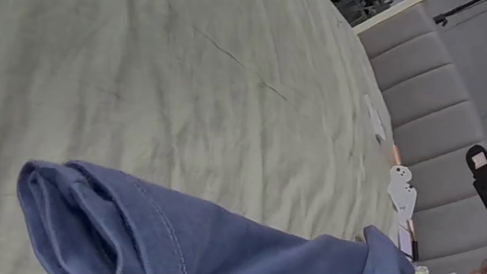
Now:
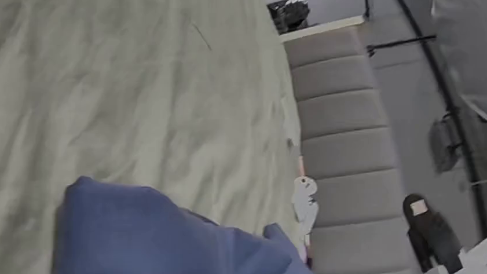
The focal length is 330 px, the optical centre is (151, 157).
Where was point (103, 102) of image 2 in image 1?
[222, 182]
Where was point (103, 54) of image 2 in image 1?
[216, 153]
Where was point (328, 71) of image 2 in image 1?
[406, 54]
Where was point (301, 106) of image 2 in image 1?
[387, 94]
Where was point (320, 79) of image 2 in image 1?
[401, 63]
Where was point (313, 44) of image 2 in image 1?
[386, 30]
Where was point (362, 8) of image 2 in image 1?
out of view
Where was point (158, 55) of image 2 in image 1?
[248, 132]
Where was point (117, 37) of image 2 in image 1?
[221, 136]
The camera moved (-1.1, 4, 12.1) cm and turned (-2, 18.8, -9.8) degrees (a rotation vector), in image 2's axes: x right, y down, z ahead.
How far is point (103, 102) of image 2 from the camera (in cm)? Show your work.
In image 1: (222, 182)
Lens distortion: small
Corrected for the turn = (222, 182) rotated by (2, -18.8, 9.8) degrees = (109, 172)
Disparity in y = 172 - 102 = 70 px
Pixels from centre = 172 - 157 = 15 px
Depth = (focal length * move down - pixels from centre * move ahead) / disparity = (330 * 4 - 15 * 12.1) / 70 = (1320 - 181.5) / 70 = 1138.5 / 70 = 16.3 cm
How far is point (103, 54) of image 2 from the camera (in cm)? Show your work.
In image 1: (216, 153)
Lens distortion: small
Corrected for the turn = (216, 153) rotated by (2, -18.8, 9.8) degrees = (108, 143)
Disparity in y = 143 - 54 = 89 px
Pixels from centre = 143 - 157 = -14 px
Depth = (focal length * move down - pixels from centre * move ahead) / disparity = (330 * 4 - (-14) * 12.1) / 89 = (1320 - (-169.4)) / 89 = 1489.4 / 89 = 16.7 cm
